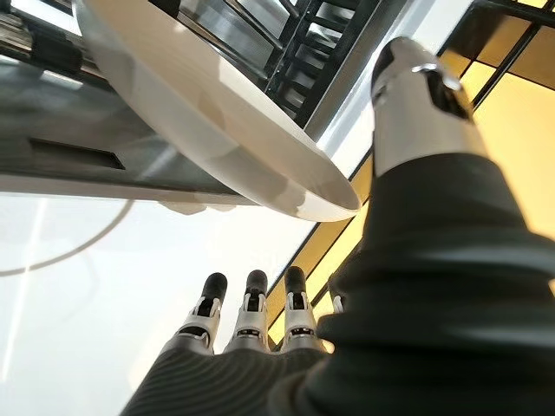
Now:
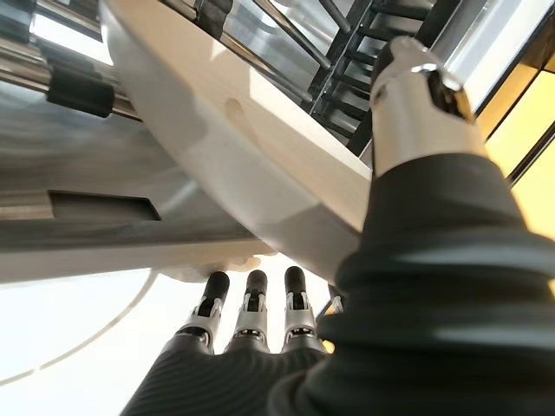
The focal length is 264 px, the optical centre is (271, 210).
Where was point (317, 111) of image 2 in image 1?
[272, 88]
